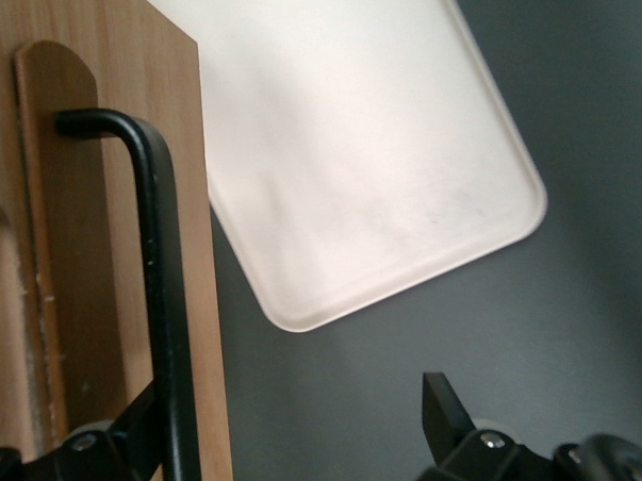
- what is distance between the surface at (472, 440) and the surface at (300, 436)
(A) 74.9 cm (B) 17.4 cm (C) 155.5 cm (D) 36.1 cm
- D
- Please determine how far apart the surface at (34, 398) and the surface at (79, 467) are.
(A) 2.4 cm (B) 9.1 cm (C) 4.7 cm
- C
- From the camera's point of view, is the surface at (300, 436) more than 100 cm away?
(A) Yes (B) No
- B
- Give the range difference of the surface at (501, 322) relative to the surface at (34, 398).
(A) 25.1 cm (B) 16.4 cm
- A
